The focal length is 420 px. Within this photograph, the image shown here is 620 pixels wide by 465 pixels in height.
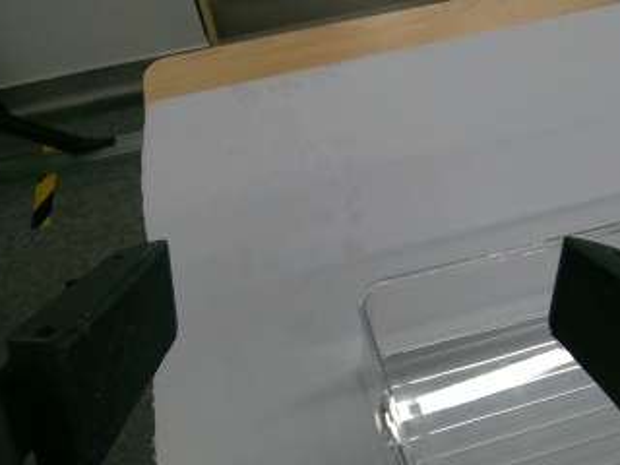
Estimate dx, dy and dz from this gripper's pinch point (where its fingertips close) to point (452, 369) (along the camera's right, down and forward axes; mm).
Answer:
(59, 60, 93)

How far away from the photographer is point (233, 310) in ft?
0.77

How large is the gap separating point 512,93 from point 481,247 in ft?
0.49

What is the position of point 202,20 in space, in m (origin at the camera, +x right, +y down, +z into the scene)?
(-0.330, -0.652, 1.293)

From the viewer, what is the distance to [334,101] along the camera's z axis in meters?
0.33

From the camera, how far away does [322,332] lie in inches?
8.79

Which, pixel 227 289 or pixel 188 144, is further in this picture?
pixel 188 144

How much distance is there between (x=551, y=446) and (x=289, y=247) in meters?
0.17

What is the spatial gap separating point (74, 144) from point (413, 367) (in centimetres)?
116.5

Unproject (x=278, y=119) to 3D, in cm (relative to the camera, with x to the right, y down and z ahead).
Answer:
(-2.4, -8.7, 32.4)

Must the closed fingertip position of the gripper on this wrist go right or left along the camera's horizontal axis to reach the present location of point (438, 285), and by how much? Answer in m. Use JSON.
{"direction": "right", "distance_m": 0.060}

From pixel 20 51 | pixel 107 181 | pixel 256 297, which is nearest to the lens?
pixel 256 297

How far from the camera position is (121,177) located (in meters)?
1.10

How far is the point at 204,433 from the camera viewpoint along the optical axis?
0.20m

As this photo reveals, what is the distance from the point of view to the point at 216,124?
32.5cm

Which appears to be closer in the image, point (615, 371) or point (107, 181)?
point (615, 371)

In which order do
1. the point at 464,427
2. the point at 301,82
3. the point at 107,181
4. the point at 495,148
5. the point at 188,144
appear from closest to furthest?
the point at 464,427 → the point at 495,148 → the point at 188,144 → the point at 301,82 → the point at 107,181

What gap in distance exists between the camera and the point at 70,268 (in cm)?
95.9

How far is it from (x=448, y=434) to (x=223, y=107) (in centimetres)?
27.5

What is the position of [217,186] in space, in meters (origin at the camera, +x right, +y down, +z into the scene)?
(-0.063, -0.031, 0.289)

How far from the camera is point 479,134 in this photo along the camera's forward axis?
298mm

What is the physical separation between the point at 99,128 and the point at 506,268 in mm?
1257

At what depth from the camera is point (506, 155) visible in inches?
11.23

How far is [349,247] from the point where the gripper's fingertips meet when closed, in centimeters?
14.0

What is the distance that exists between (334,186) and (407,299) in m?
0.09

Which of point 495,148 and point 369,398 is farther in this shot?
point 495,148

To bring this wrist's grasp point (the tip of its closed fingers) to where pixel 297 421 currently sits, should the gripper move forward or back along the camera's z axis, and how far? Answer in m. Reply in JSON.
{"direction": "forward", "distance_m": 0.086}
